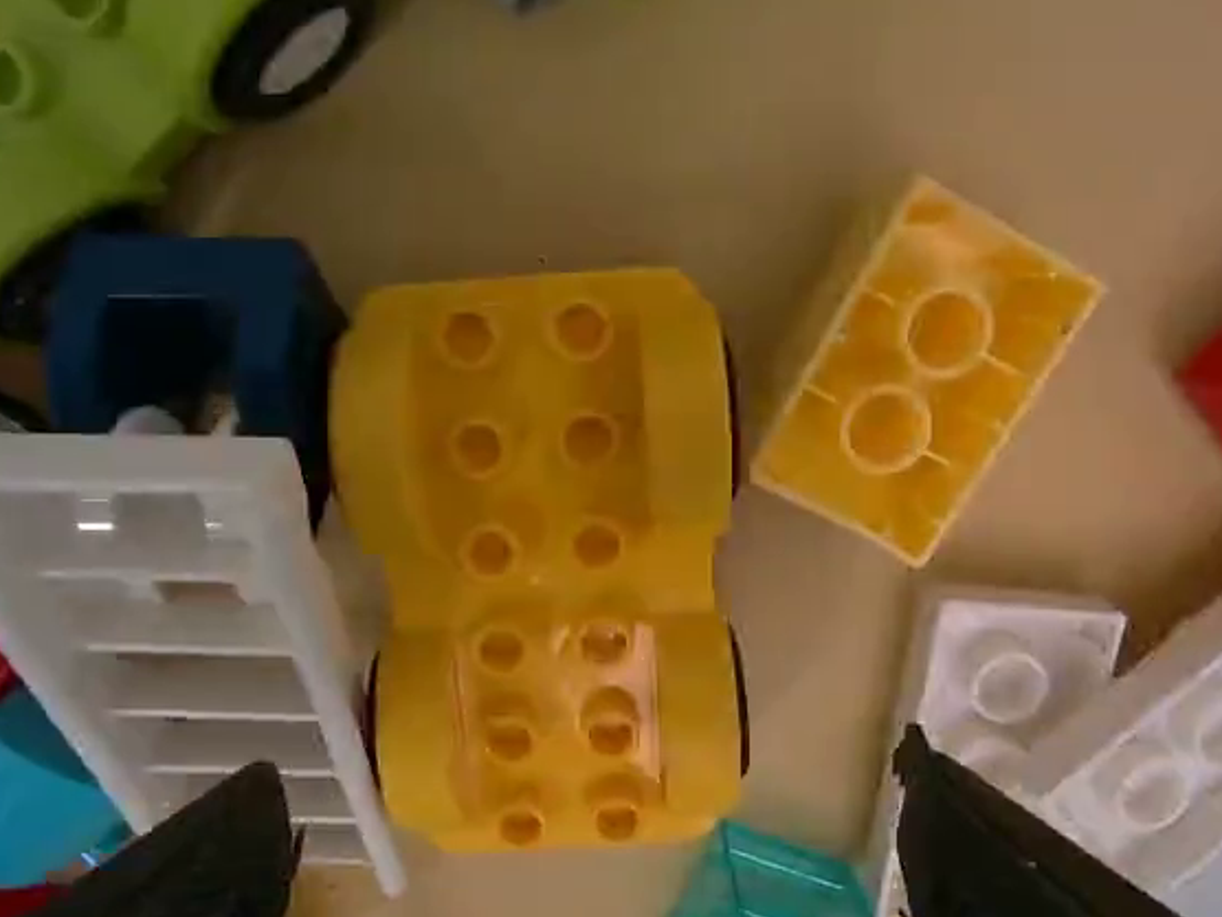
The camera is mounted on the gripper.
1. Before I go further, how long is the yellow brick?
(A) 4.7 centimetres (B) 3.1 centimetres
A
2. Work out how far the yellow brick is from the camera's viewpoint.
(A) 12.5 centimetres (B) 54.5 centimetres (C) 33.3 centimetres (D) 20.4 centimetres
A
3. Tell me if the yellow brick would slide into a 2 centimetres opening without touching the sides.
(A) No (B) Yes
A
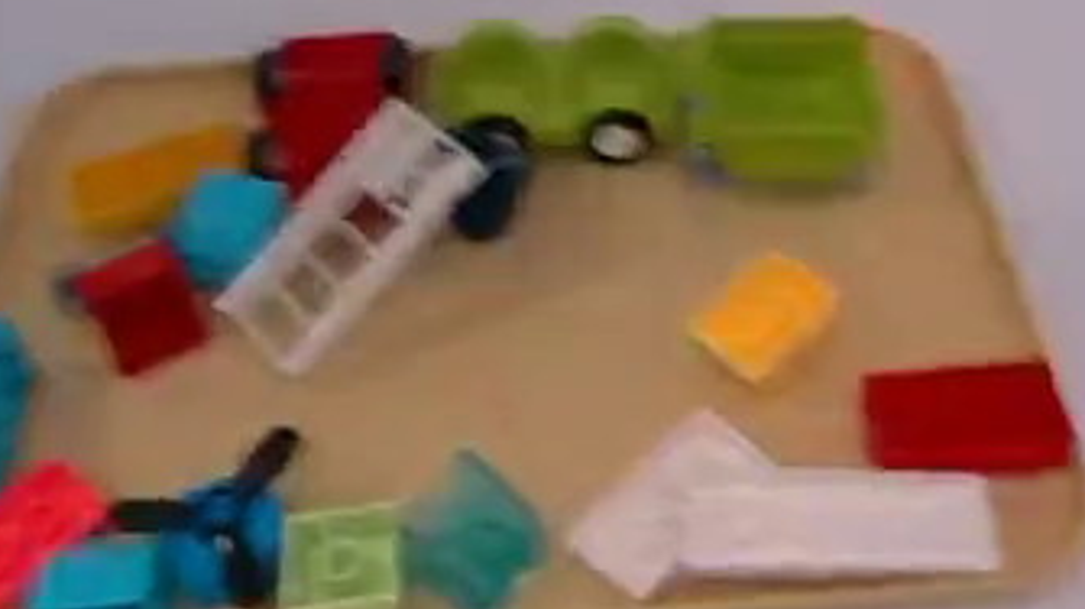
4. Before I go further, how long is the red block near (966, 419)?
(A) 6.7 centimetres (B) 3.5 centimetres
A
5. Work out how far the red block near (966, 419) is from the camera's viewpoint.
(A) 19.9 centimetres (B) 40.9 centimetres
B
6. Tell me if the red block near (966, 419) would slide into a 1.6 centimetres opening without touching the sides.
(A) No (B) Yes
A
